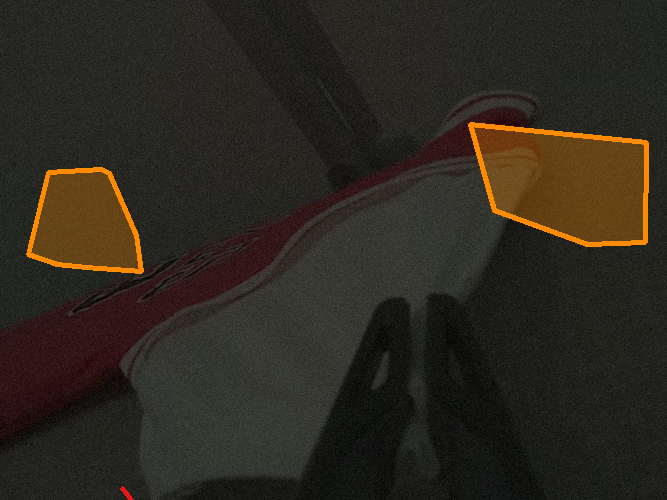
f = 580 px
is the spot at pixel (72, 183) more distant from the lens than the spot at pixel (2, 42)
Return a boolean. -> True
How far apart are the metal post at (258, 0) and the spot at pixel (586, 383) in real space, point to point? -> A string stretched from the metal post at (258, 0) to the spot at pixel (586, 383) would measure 452 millimetres.
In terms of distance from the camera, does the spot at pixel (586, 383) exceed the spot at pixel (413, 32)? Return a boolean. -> False
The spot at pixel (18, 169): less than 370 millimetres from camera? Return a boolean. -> False
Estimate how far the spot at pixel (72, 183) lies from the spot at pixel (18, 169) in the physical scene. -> Taking depth into account, the spot at pixel (18, 169) and the spot at pixel (72, 183) are 57 millimetres apart.
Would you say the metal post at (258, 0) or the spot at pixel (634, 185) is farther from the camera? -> Between the metal post at (258, 0) and the spot at pixel (634, 185), the greater distance from the camera belongs to the metal post at (258, 0).
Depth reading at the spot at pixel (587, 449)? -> The spot at pixel (587, 449) has a depth from the camera of 118 millimetres.
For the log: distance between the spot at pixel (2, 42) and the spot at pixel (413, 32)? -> The distance of the spot at pixel (2, 42) from the spot at pixel (413, 32) is about 369 millimetres.
